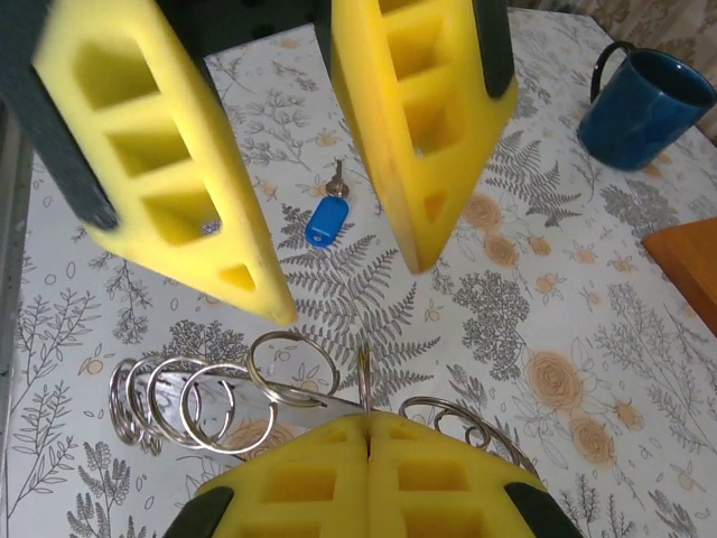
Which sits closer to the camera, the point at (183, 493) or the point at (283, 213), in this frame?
point at (183, 493)
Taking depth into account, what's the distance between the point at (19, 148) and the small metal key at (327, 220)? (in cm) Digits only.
21.5
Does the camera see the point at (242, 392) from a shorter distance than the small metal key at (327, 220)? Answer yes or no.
Yes
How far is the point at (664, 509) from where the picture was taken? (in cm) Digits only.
26.1
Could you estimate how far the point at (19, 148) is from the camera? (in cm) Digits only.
29.5
